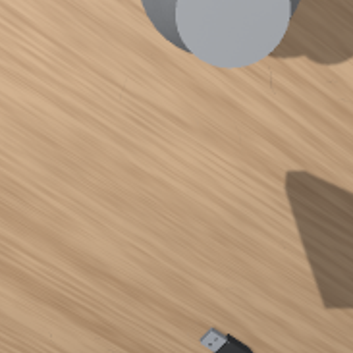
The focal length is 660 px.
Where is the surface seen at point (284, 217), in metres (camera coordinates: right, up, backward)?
(0.061, -0.023, -0.383)

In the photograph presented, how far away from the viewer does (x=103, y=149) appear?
1.191ft

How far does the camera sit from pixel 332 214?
1.256 ft

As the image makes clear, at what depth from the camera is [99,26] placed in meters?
0.330

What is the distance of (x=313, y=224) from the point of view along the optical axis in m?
0.386

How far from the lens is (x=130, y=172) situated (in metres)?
0.370

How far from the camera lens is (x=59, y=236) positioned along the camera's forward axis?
38.9cm

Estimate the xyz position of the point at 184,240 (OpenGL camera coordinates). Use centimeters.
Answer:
(0.4, -3.7, -39.1)

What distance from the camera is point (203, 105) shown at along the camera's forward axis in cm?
35.1

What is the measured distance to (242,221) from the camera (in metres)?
0.385
